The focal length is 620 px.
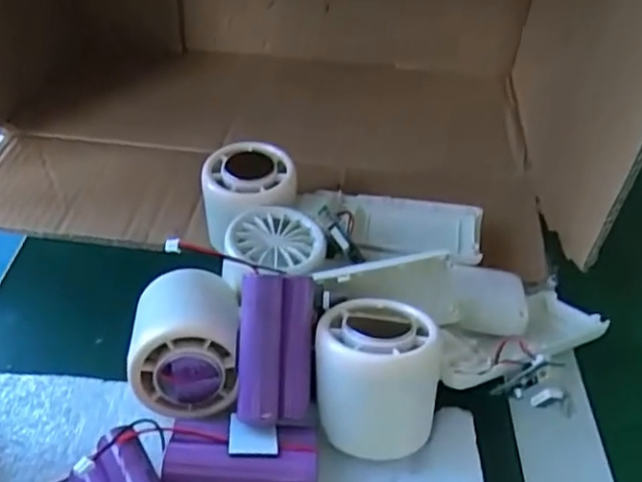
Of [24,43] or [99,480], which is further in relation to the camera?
[24,43]

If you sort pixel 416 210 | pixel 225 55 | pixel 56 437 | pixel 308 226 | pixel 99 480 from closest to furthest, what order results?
1. pixel 99 480
2. pixel 56 437
3. pixel 308 226
4. pixel 416 210
5. pixel 225 55

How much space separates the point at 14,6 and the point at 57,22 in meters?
0.049

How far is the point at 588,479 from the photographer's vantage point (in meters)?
0.301

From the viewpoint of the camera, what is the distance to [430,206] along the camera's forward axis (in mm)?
382

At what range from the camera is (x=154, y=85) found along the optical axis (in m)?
0.635

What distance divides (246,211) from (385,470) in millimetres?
151

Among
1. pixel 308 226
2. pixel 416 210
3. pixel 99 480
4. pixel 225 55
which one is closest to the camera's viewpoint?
pixel 99 480

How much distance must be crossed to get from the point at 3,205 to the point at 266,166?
188 millimetres

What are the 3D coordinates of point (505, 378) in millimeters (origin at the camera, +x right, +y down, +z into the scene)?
(89, 67, 309)

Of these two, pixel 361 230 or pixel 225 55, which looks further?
pixel 225 55

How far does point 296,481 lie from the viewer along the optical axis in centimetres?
26.2

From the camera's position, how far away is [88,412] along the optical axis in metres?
0.299

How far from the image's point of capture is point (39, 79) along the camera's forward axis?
2.181ft

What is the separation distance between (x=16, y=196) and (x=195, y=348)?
22.3 centimetres

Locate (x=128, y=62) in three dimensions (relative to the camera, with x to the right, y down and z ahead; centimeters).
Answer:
(-19.7, -18.2, 61.8)

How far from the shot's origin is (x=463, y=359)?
30.0cm

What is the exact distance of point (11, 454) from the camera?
28.3cm

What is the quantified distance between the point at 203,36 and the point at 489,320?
41.7 cm

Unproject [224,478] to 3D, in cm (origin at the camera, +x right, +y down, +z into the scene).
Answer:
(-4.1, 10.1, 26.1)

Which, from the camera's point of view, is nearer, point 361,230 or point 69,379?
point 69,379

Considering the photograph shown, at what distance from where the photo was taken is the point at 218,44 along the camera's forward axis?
61.5 centimetres

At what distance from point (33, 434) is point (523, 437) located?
0.235 m
